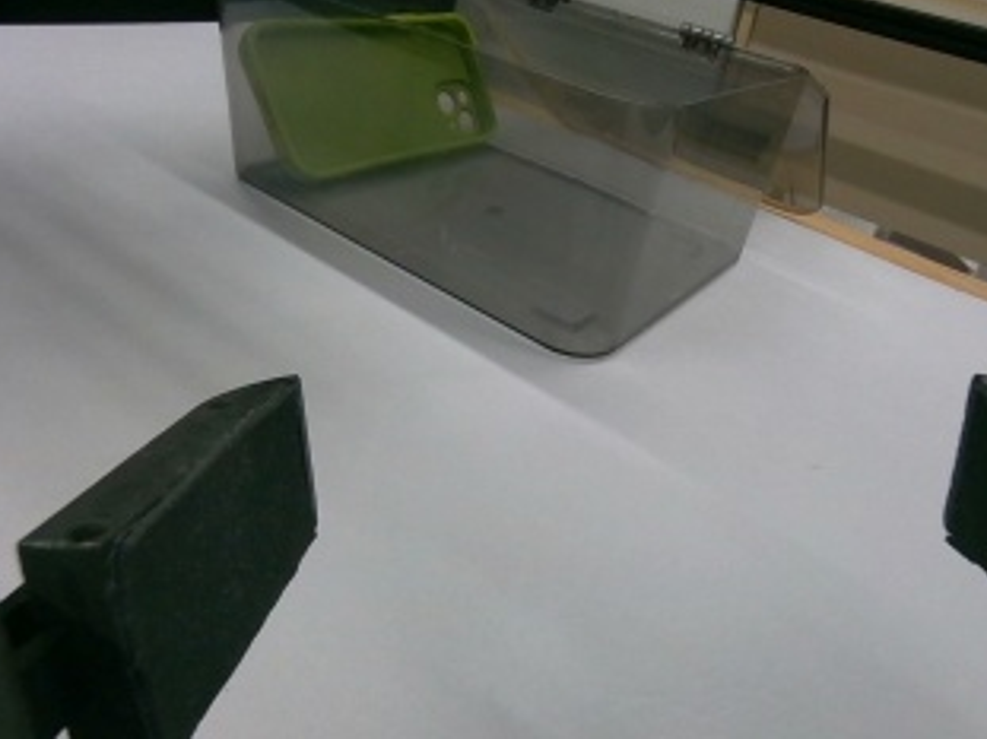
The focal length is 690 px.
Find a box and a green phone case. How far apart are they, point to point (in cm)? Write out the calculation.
Box: at (541, 144), depth ≈ 23.2 cm
Green phone case: at (366, 84), depth ≈ 26.6 cm
Offset across the image ≈ 7.7 cm
Depth offset = 26.6 − 23.2 = 3.4 cm
Total distance = √(offset across the image² + depth offset²) = √(7.7² + 3.4²) = 8.4 cm
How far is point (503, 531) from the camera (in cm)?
19.3
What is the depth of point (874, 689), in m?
0.172
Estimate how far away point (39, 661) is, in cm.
5.5
